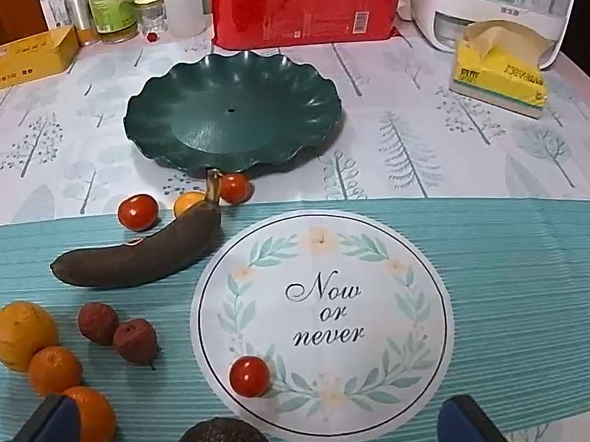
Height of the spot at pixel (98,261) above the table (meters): 0.032
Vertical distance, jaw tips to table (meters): 0.152
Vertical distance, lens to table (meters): 0.279
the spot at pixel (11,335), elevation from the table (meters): 0.046
